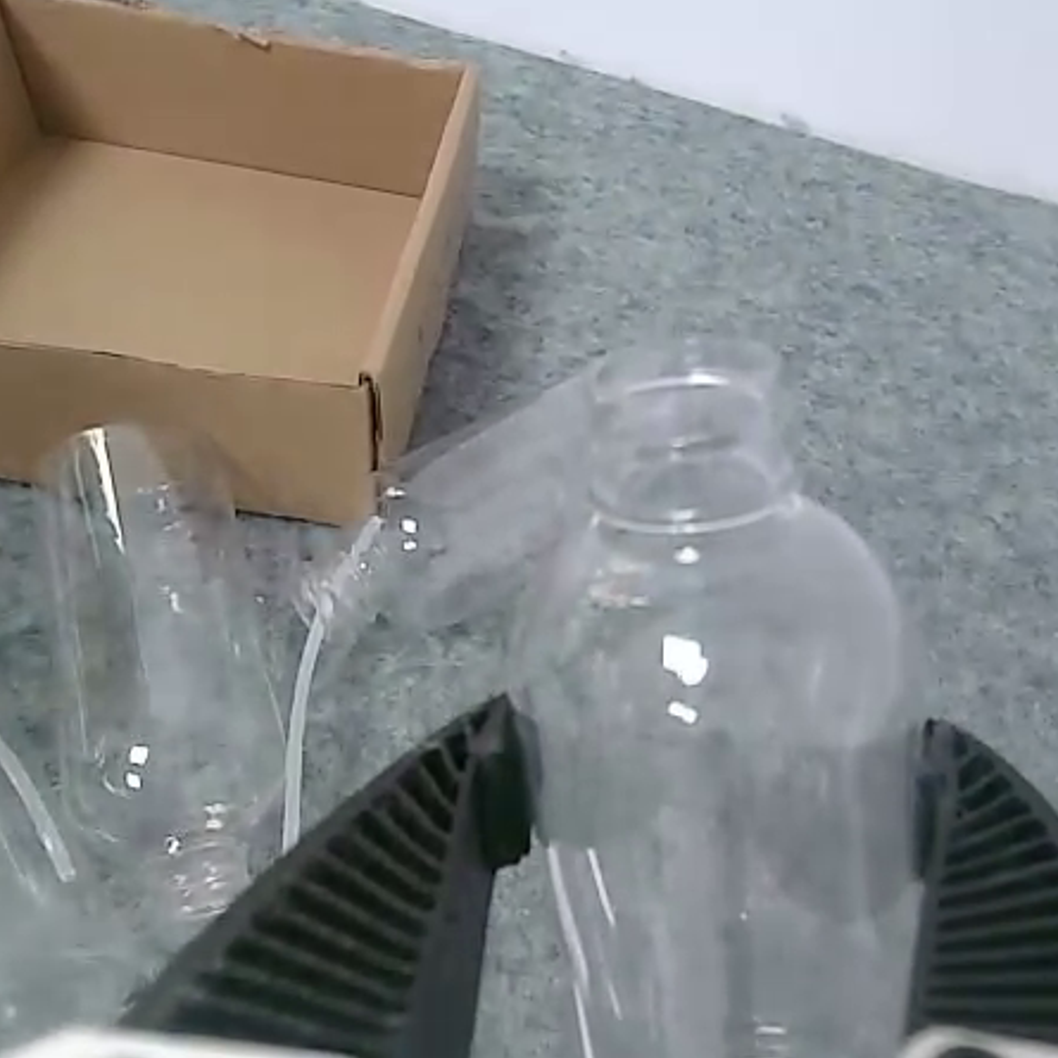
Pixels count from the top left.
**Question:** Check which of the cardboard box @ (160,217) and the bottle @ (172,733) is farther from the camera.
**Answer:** The cardboard box

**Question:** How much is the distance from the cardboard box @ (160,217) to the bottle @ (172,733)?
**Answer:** 7.4 in

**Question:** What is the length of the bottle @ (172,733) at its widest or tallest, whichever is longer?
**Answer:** 4.4 in

